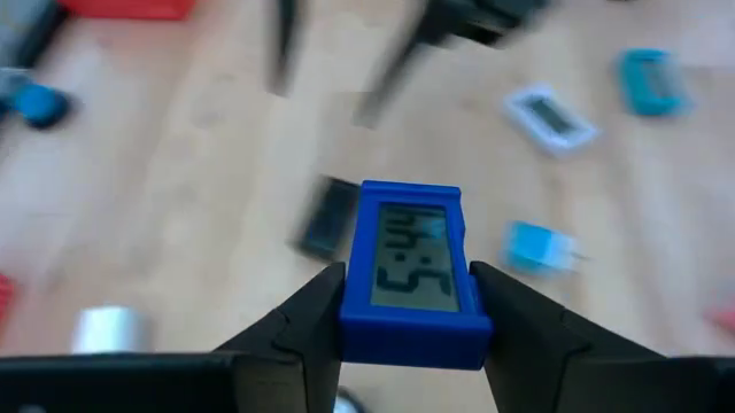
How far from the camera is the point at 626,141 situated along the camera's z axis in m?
0.301

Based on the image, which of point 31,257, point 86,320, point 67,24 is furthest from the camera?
point 67,24

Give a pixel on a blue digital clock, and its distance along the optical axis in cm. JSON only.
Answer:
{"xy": [416, 274], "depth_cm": 9.1}

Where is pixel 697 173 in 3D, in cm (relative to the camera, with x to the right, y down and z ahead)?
(25.3, -2.8, 28.4)

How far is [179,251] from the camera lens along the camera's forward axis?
276 millimetres

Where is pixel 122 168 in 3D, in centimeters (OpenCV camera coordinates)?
(-21.1, -3.6, 31.3)

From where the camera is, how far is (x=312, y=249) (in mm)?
257

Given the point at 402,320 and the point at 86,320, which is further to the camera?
the point at 86,320

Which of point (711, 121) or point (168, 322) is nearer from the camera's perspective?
point (168, 322)

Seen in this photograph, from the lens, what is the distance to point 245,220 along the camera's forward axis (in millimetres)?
285

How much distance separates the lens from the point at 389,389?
0.749 feet

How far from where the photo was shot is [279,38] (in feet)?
0.647

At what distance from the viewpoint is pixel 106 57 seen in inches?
14.75

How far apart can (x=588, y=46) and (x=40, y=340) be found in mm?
506

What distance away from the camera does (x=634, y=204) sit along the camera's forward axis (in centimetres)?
27.6

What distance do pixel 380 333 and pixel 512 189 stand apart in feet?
0.776

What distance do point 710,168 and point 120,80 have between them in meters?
0.522

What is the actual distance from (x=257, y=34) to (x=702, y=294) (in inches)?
16.98
